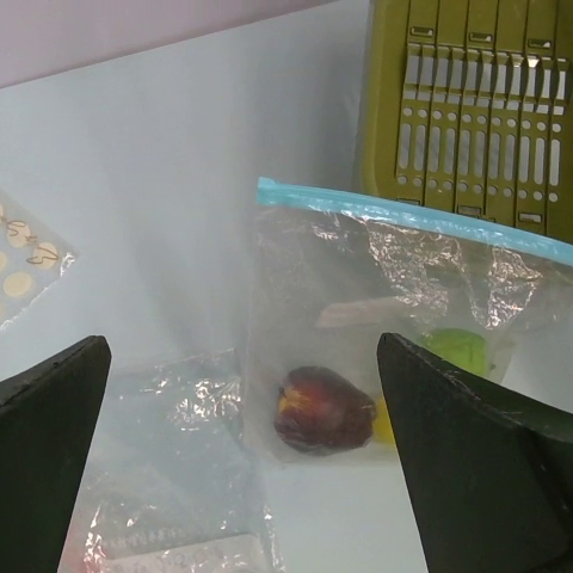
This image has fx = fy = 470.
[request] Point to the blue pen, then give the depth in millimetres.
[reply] Not visible
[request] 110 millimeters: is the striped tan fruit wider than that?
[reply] Striped tan fruit not found
